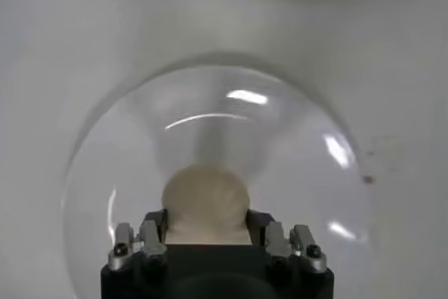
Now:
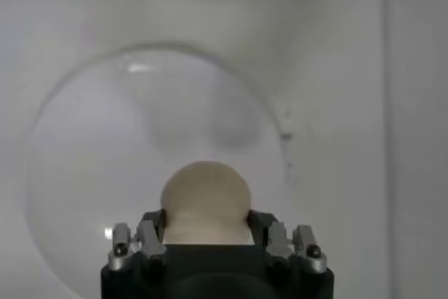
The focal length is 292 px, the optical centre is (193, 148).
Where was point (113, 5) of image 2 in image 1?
[178, 19]
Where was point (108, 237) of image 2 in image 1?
hidden
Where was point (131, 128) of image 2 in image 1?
[185, 164]
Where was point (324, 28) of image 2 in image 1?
[420, 65]
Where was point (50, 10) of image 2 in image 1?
[106, 18]
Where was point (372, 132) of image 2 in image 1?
out of view
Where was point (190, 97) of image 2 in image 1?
[256, 135]
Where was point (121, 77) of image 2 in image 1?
[180, 106]
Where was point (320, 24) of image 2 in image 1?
[415, 60]
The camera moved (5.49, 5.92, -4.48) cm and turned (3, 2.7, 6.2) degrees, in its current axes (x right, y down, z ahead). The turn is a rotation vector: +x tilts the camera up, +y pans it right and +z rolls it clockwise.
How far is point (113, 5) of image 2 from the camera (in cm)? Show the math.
In image 1: (178, 19)
Lens distortion: small
Without the rotation = (178, 19) rotated by (-3, -2.7, -6.2) degrees = (152, 39)
Parallax in x = 152 - 113 = 39 px
Pixels from centre = 152 - 193 = -41 px
Depth = (focal length * move right - pixels from centre * move ahead) / parallax = (292 * 5.49 - (-41) * (-4.48)) / 39 = (1603.08 - 183.68) / 39 = 1419.4 / 39 = 36.4 cm
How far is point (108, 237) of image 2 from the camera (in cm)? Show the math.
In image 1: hidden, so can't triangulate
Depth by eye ≈ 34.6 cm
